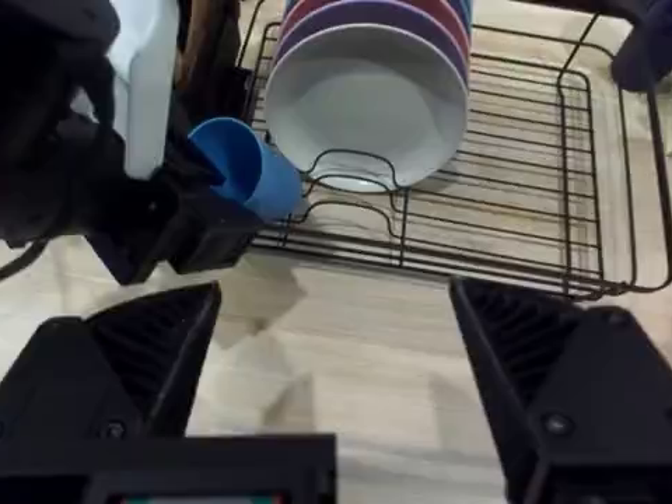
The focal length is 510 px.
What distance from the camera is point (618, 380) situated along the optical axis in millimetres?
124

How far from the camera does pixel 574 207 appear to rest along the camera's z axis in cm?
52.0

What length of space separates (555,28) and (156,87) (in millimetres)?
557

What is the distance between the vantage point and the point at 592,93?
58.1 cm

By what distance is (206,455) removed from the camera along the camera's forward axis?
100mm

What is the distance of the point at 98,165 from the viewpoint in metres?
0.234

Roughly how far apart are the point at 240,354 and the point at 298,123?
8.39 inches

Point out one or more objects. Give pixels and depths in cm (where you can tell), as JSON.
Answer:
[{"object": "black wire rack", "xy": [532, 210]}, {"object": "cup", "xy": [247, 165], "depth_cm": 43.0}, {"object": "upright white plate", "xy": [363, 97], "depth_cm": 43.9}]

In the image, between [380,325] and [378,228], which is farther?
[378,228]

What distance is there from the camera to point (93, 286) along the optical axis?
45.5 cm

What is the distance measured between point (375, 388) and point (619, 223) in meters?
0.301

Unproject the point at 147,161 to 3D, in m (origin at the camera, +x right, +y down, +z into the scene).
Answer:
(-0.091, -0.044, 0.247)

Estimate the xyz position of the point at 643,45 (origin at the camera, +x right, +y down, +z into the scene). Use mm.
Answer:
(318, -214, 532)

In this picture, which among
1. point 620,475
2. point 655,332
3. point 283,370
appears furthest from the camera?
point 655,332

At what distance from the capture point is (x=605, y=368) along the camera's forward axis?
0.419 ft

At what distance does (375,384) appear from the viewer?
44.4 cm

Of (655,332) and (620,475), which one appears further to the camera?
(655,332)

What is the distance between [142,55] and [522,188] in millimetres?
417
